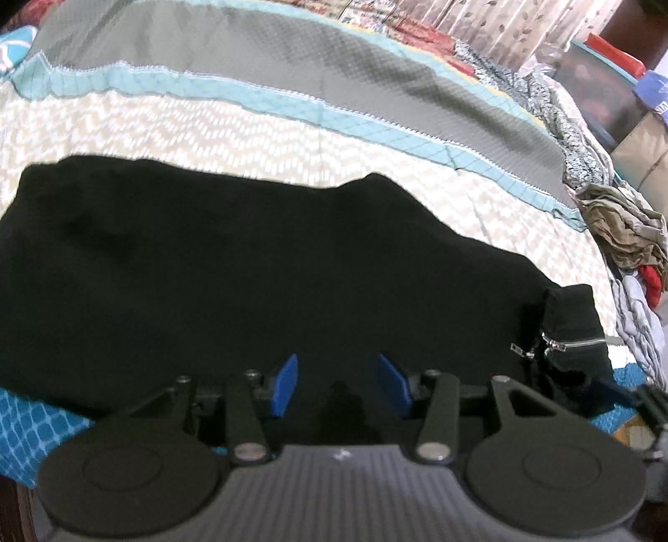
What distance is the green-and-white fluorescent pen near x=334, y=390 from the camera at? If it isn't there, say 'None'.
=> None
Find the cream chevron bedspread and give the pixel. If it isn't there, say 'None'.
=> x=209, y=129
